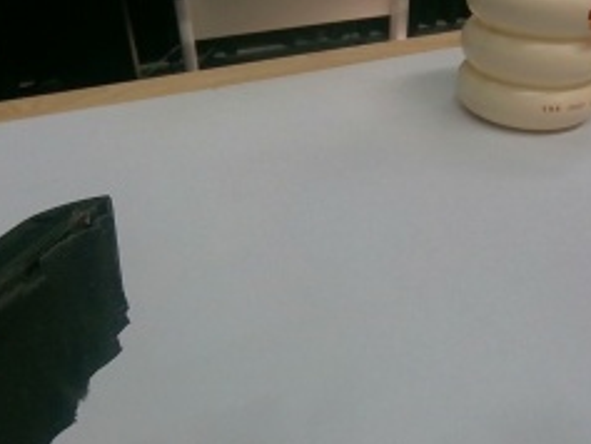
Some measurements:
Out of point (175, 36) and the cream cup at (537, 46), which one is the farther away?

point (175, 36)

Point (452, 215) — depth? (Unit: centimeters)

29.1 cm

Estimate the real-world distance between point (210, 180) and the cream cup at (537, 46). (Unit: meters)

0.220 m

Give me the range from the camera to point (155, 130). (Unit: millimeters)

386 mm

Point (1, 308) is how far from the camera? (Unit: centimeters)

6.5 cm

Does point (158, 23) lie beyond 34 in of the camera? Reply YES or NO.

YES

